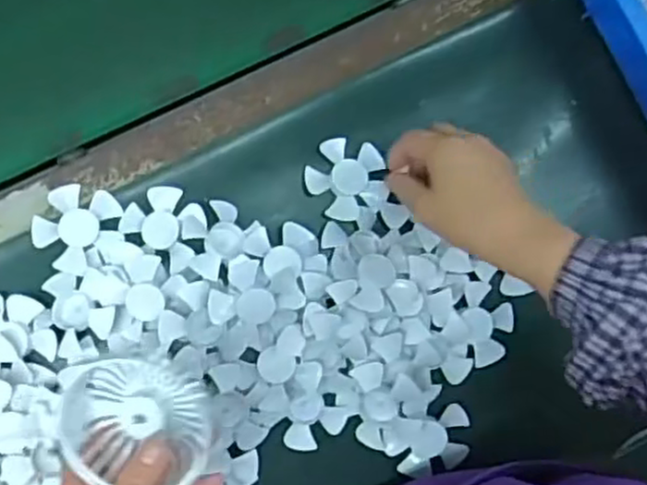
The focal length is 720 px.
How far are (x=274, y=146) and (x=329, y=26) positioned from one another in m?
0.133

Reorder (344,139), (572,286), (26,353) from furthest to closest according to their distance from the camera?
(344,139), (26,353), (572,286)

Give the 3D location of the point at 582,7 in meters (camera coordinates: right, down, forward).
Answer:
(0.239, -0.216, 0.667)

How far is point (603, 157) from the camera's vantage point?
693mm

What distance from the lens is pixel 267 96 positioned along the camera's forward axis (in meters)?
0.645

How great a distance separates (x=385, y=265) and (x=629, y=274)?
223 mm

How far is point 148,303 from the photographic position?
58.7cm

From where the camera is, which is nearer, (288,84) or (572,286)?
(572,286)

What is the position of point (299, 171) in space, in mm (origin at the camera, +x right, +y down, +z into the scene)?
(-21, -62, 629)

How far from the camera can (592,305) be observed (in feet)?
1.430

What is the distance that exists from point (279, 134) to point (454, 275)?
197 mm

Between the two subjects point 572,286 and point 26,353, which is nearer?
point 572,286

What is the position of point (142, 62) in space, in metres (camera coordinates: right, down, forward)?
(-0.171, -0.171, 0.677)

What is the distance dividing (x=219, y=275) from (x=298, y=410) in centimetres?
13.3

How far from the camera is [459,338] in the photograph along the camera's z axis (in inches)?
24.80

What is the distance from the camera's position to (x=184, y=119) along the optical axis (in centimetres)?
63.7

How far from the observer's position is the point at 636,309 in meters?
0.418

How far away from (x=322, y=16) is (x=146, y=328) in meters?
0.324

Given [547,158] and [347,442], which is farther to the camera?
[547,158]

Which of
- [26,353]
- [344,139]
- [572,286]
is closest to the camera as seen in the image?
[572,286]

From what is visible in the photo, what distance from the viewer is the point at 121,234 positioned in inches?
24.06

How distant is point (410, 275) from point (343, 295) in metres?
0.063

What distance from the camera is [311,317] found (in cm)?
59.5
